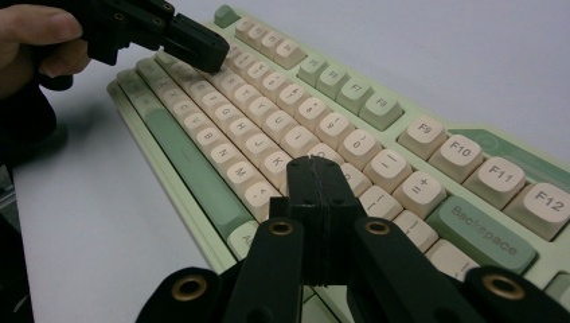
More than 1.1 inches wide: is that true of the Backspace key near <480, 232>? Return a boolean.
False

Could you estimate how far the Backspace key near <480, 232> is from the camera in inches? Leave out the unit.
4.5

